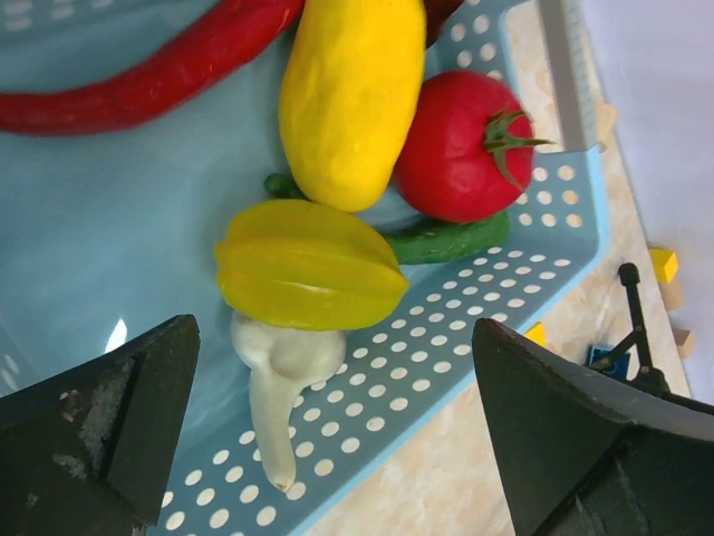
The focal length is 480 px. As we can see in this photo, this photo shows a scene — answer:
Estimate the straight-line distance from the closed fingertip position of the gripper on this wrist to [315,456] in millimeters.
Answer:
89

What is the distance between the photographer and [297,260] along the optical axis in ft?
0.655

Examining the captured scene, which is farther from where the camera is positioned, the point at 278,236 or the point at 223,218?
the point at 223,218

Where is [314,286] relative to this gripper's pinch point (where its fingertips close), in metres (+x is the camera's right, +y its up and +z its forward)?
(-0.011, 0.012, 0.057)

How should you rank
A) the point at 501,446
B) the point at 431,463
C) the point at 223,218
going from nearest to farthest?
the point at 501,446 → the point at 223,218 → the point at 431,463

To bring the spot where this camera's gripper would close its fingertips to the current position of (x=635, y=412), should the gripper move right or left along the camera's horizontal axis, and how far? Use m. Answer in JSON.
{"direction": "right", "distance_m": 0.052}

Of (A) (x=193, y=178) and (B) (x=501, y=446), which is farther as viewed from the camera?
(A) (x=193, y=178)

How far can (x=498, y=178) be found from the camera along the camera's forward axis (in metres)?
0.248

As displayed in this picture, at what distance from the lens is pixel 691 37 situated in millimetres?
370

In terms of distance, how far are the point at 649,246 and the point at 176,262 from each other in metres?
0.519

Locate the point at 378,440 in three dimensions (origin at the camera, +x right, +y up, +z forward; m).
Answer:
(0.009, -0.074, 0.208)

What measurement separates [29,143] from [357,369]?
0.181 m

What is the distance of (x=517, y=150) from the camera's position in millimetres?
252

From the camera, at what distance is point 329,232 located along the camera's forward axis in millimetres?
212

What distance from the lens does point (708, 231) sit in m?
0.489

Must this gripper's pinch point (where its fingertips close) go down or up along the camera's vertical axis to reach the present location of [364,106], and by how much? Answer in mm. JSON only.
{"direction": "up", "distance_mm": 89}

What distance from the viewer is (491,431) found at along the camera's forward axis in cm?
13.3

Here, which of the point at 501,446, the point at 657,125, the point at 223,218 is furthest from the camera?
the point at 657,125

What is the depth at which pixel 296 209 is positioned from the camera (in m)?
0.211

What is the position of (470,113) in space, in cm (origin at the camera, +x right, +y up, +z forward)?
(5.5, 7.5, 23.7)

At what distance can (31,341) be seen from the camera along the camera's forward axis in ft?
0.615

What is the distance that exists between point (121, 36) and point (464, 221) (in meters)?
0.188

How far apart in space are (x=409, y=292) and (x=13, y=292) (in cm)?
21.2

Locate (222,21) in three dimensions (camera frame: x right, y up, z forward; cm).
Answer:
(-5.6, 10.1, 19.5)

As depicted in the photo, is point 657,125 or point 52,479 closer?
point 52,479

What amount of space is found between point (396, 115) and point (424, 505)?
279 millimetres

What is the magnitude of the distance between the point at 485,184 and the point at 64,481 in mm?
218
